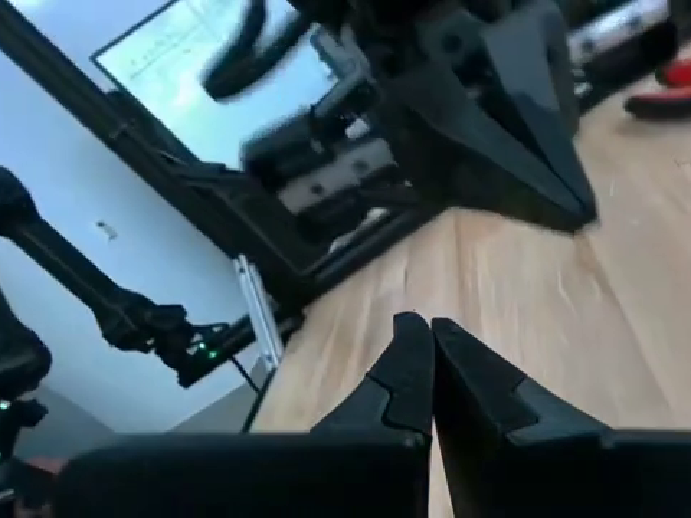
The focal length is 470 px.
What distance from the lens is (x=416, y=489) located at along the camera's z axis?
0.04m

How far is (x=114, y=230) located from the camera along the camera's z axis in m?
2.47

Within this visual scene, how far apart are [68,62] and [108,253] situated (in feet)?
7.15

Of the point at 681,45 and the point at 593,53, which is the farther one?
the point at 681,45

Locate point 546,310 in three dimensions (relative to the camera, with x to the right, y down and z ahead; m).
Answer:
(0.122, 0.031, 0.272)

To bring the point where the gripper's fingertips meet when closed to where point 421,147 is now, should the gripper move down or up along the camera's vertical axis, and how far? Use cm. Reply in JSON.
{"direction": "up", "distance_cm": 5.9}

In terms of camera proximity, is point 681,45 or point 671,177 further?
point 681,45

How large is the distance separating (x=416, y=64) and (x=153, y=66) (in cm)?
261.8

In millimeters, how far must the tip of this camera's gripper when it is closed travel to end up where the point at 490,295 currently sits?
236

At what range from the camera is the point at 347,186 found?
0.644ft

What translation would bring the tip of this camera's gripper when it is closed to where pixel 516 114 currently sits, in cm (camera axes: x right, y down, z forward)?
(3.4, -6.6, 3.9)

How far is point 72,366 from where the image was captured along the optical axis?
267.2 cm

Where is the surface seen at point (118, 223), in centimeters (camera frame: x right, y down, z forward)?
(-113.7, -17.8, 247.0)

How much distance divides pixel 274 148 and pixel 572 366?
0.18 m

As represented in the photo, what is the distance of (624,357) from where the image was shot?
0.21 meters

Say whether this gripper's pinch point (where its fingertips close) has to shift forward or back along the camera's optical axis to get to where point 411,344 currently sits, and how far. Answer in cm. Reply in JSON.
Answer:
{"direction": "back", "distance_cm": 2.1}

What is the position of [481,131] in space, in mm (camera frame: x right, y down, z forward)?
(45, -42, 148)

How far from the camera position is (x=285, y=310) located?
612 millimetres

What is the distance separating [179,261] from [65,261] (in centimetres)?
195.1

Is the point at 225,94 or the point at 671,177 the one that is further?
the point at 671,177

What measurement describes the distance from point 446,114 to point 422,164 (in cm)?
2.3

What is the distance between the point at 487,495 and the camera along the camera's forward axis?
63 millimetres

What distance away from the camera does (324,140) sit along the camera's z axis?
0.19 metres

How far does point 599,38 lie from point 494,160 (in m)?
0.09

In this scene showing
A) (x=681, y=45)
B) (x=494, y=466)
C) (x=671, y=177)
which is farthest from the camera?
(x=681, y=45)

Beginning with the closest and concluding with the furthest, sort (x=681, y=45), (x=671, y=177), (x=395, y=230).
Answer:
(x=671, y=177) → (x=681, y=45) → (x=395, y=230)

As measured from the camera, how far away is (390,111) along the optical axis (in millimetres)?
166
